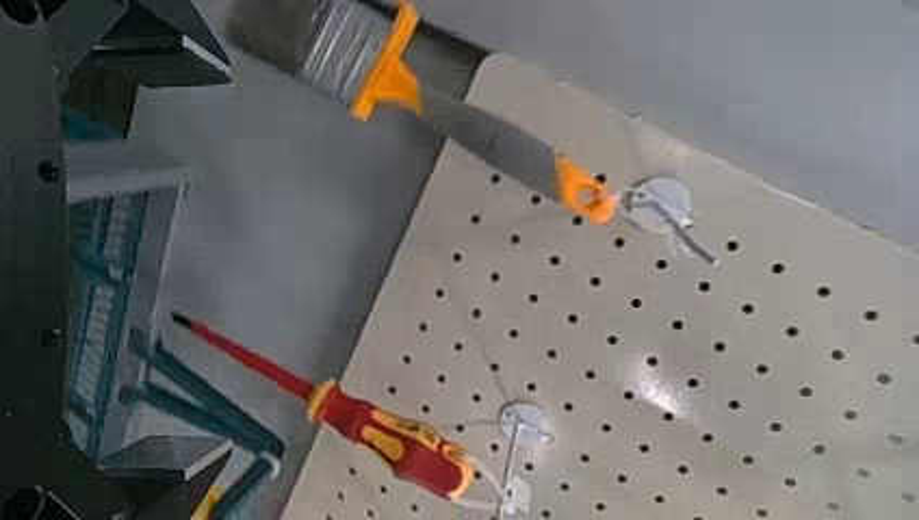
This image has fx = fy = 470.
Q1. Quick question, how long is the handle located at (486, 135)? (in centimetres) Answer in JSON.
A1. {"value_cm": 11.0}

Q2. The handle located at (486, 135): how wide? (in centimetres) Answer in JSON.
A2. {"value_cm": 2.1}

